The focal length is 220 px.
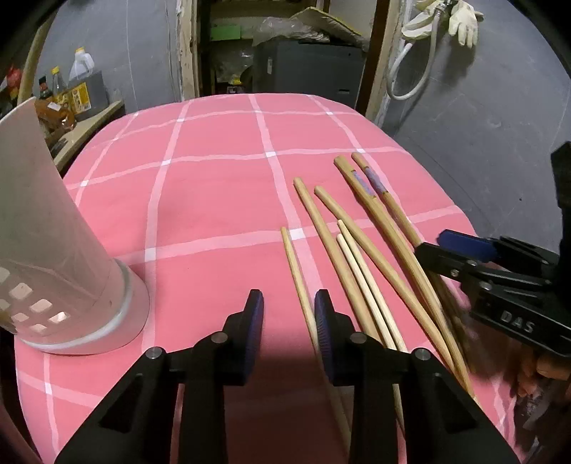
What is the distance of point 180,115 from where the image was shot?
24.9cm

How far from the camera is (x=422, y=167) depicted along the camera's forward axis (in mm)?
239

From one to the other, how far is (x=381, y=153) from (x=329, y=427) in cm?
27.2

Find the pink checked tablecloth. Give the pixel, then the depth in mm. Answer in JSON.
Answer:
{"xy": [213, 178], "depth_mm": 179}

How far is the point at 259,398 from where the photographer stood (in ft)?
0.29

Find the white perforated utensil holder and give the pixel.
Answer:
[53, 250]

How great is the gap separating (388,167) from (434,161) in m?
0.65

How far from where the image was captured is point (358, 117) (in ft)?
0.97

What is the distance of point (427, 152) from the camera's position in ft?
2.21

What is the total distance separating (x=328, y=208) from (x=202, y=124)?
0.643 feet

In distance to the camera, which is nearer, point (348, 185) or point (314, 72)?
point (348, 185)

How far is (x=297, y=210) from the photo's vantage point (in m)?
0.17

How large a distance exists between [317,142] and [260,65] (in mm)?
1173

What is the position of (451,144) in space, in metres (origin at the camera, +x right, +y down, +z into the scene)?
(0.572, -0.337, 0.549)

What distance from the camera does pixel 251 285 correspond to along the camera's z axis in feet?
0.42

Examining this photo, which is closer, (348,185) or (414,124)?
(348,185)

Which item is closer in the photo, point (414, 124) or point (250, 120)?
point (250, 120)

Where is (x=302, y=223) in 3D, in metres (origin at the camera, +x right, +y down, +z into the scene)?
(0.011, -0.013, 0.160)

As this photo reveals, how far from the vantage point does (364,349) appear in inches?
2.83
